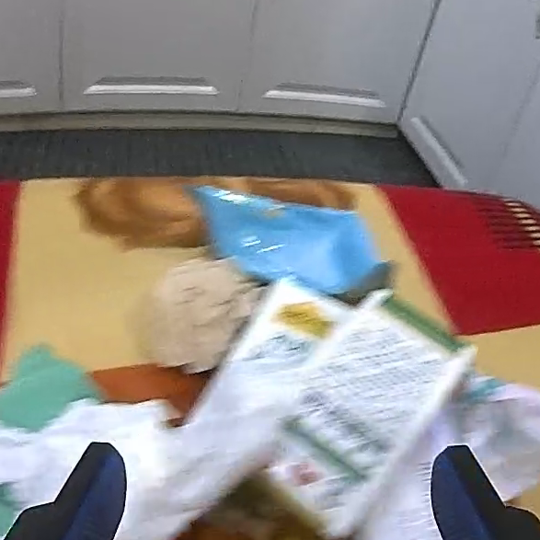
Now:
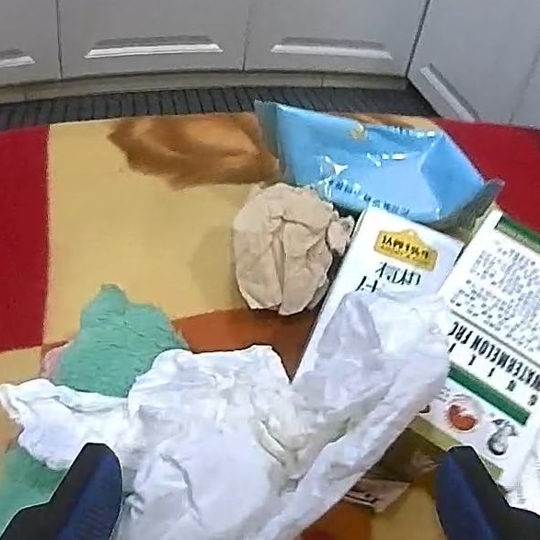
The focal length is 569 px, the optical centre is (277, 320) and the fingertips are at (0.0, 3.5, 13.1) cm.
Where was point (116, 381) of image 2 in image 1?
[35, 421]
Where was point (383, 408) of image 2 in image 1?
[218, 464]
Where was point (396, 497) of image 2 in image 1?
[268, 535]
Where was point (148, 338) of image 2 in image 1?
[62, 389]
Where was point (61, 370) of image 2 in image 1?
out of view
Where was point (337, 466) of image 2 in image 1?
[178, 508]
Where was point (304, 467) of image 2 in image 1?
[159, 505]
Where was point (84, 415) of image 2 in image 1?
[7, 446]
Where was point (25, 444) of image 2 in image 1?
out of view
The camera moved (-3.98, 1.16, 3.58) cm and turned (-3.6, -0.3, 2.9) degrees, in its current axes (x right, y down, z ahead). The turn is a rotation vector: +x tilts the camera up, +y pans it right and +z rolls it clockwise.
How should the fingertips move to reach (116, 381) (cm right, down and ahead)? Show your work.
Match in image 1: (35, 421)
Lens distortion: too large to triangulate
Depth ~ 16.6 cm
Right of the camera ~ -4.9 cm
Down from the camera ~ 1.8 cm
From the fingertips = (right, down, depth) - fingertips = (-4.9, 1.8, 16.6) - (0.0, 3.5, 13.1) = (-4.9, -1.7, 3.5) cm
Would the fingertips close on that exact spot? no
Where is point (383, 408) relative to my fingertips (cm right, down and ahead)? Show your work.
Match in image 1: (218, 464)
Lens distortion: small
With the camera's turn undone = (218, 464) rotated by (3.6, 0.3, -2.9) degrees = (228, 429)
Parallax in x = 228 - 383 = -155 px
Pixels from centre = 228 - 277 = -49 px
Depth = (focal length * move right - pixels from centre * move ahead) / parallax = (569 * (-3.98) - (-49) * 3.58) / (-155) = (-2264.62 - (-175.42)) / (-155) = -2089.2 / (-155) = 13.5 cm
Right of the camera = (x - centre x) * depth / focal length = (383 - 277) * 13.5 / 569 = 2.5 cm
Down from the camera = (y - centre y) * depth / focal length = (408 - 320) * 13.5 / 569 = 2.1 cm
From the fingertips = (right, down, depth) - fingertips = (2.5, 2.1, 13.5) - (0.0, 3.5, 13.1) = (2.5, -1.4, 0.4) cm
Would the fingertips close on that exact spot? maybe
